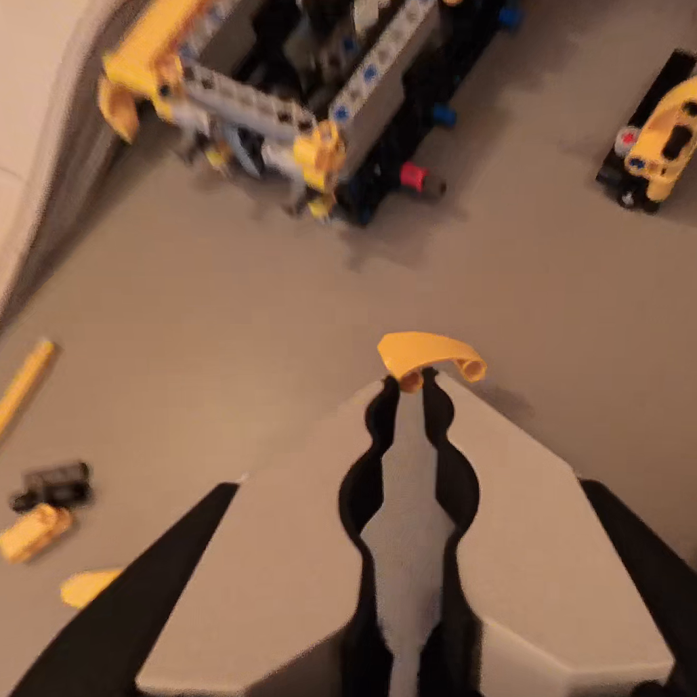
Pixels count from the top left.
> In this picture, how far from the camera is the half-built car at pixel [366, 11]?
0.196 m
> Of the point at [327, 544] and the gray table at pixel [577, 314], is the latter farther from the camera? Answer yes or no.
yes
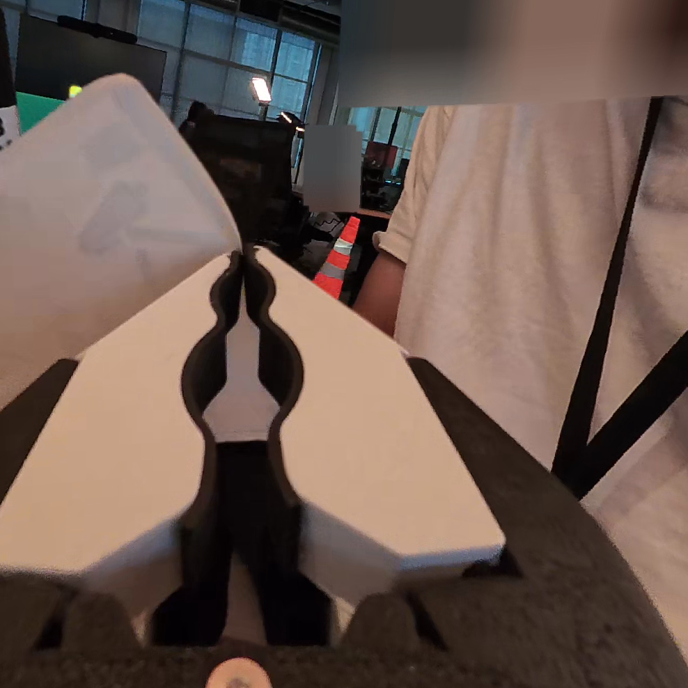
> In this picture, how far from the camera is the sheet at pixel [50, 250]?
0.114 m
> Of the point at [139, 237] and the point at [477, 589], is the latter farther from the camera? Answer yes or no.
no
